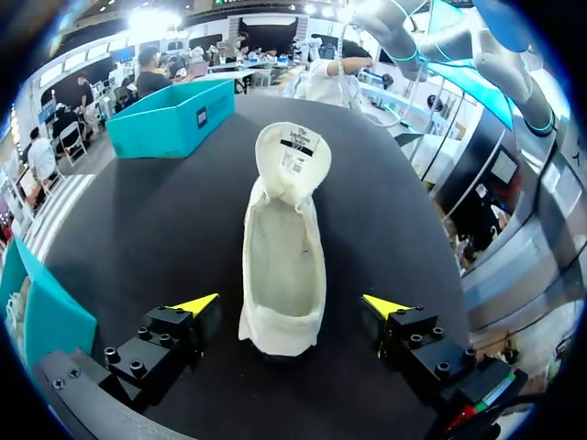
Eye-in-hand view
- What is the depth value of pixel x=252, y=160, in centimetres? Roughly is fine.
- 42cm.
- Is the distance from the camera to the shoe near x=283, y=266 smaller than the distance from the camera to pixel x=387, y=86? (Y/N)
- Y.
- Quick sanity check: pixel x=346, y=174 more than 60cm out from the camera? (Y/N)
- N.
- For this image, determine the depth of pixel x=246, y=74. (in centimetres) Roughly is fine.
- 163cm.
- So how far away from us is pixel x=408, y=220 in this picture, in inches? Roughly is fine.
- 14in.
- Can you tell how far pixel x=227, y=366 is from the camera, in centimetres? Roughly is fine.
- 17cm.
